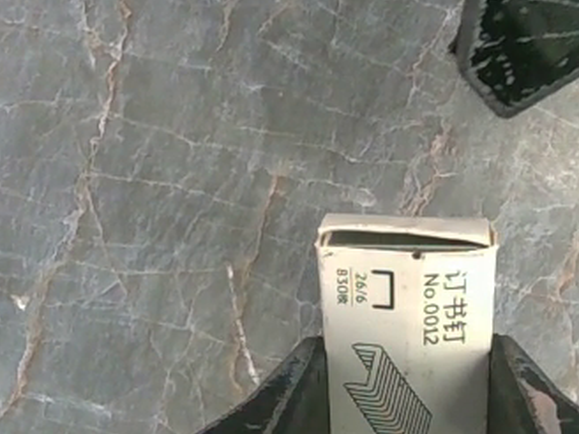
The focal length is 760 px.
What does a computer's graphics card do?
It processes and renders images so they can be shown on a display.

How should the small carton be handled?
Grip it gently by its sides so the thin cardboard isn't crushed.

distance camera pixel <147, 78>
8.4 inches

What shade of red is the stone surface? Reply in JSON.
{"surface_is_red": false, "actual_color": "grey with brownish and pale veins"}

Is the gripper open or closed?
The gripper's fingers are partly open, with one on each side of the small box.

